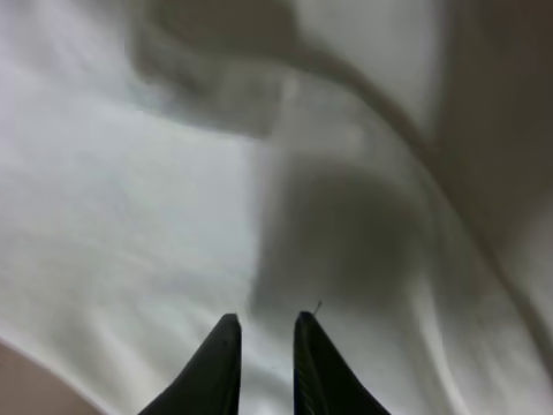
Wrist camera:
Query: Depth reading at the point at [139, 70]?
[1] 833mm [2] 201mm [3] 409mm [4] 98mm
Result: [4] 98mm
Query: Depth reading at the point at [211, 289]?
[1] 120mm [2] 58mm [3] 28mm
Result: [1] 120mm
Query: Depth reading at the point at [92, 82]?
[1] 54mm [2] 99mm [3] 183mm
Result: [2] 99mm
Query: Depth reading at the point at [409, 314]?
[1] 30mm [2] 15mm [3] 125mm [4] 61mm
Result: [3] 125mm
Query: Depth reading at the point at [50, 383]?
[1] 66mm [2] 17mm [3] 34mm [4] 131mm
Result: [4] 131mm
